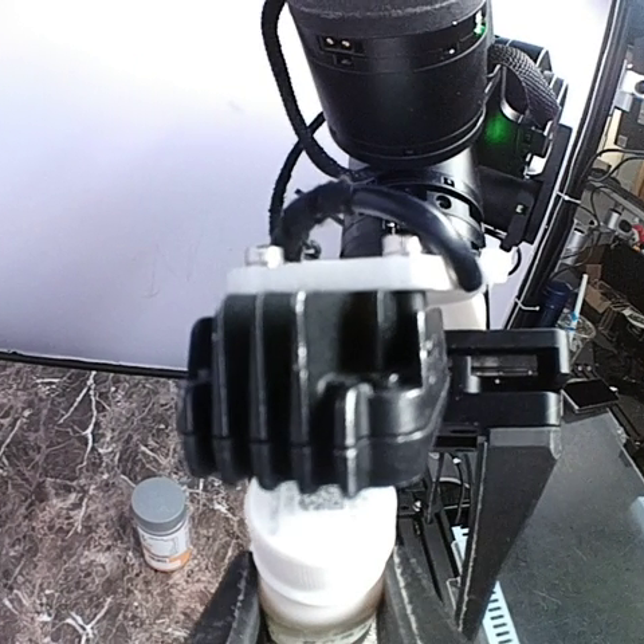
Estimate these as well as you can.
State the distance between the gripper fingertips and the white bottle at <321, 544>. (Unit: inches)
1.4 inches.
